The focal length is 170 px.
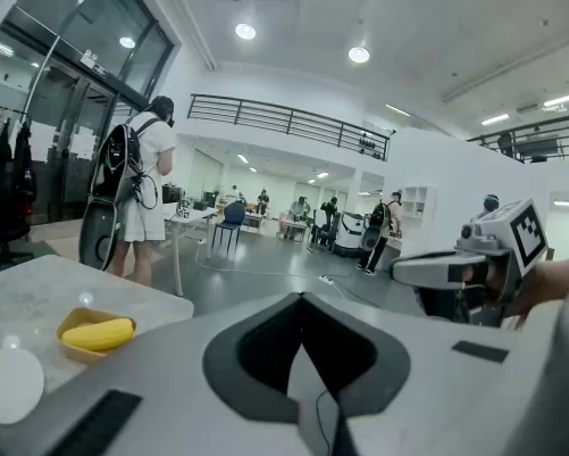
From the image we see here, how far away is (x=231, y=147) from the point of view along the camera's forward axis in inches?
188.94

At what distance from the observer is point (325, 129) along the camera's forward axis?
4.23m

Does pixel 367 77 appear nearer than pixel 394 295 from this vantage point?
No

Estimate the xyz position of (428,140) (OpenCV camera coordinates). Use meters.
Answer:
(3.653, -2.168, 3.159)

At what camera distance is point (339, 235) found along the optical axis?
4091 mm

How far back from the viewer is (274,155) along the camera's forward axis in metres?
4.75

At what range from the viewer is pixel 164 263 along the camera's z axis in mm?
2020

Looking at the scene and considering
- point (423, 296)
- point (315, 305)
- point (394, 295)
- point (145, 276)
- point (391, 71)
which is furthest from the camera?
point (391, 71)

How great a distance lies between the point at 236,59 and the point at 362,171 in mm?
5053

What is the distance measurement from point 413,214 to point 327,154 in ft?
9.13

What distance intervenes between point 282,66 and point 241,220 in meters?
4.47

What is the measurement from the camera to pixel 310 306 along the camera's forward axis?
9.3 centimetres

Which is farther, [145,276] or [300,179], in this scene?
[300,179]

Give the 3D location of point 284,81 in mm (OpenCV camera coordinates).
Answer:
(-73, -4266, 3994)

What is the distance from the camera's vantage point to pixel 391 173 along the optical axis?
426.3cm

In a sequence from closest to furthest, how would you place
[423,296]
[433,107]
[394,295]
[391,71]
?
1. [423,296]
2. [394,295]
3. [391,71]
4. [433,107]

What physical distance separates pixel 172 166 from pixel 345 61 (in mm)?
4878

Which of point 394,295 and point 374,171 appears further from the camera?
point 374,171

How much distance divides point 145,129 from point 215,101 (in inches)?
183.67

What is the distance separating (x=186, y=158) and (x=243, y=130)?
2018mm

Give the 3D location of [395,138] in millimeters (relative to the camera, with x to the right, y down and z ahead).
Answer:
(3324, -2657, 4110)

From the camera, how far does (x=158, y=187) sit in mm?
1000

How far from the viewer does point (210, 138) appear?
172.47 inches
